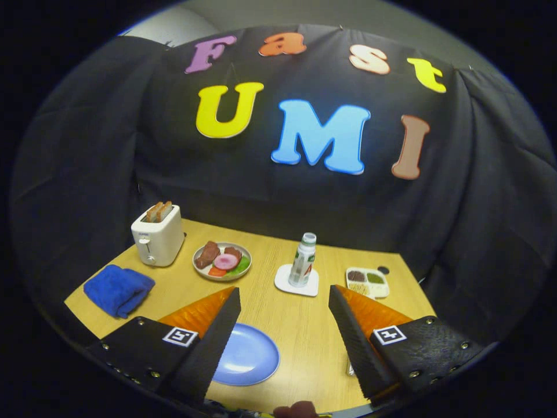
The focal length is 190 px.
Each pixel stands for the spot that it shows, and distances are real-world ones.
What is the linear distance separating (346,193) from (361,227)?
0.18 meters

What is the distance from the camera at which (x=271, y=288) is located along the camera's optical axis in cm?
52.1

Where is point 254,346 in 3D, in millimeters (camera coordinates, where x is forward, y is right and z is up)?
(298, -59, -348)

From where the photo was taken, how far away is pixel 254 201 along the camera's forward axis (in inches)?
30.11

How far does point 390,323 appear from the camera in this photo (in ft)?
0.23

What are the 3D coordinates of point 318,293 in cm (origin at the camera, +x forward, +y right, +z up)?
(51.9, 12.3, -30.3)

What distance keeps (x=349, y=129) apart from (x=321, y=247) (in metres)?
0.57

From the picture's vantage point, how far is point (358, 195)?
67.8 cm

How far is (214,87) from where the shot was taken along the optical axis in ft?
1.98

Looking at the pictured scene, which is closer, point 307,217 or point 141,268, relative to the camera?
point 141,268

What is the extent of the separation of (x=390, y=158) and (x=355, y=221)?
1.068 ft

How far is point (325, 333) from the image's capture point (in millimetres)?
365

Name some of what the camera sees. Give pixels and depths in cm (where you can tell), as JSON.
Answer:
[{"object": "blue plate", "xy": [248, 355]}, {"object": "small wooden table", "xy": [294, 325], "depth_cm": 39.0}, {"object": "bottle", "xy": [303, 260], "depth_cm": 49.0}, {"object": "white toaster", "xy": [158, 237], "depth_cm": 45.5}, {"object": "blue towel", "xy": [118, 289]}]

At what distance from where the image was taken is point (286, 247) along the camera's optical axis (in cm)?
77.0

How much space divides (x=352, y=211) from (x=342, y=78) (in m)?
0.62

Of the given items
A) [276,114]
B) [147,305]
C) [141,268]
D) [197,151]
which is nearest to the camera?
[147,305]

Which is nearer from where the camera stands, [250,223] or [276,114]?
[276,114]

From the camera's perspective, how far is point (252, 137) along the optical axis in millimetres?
669
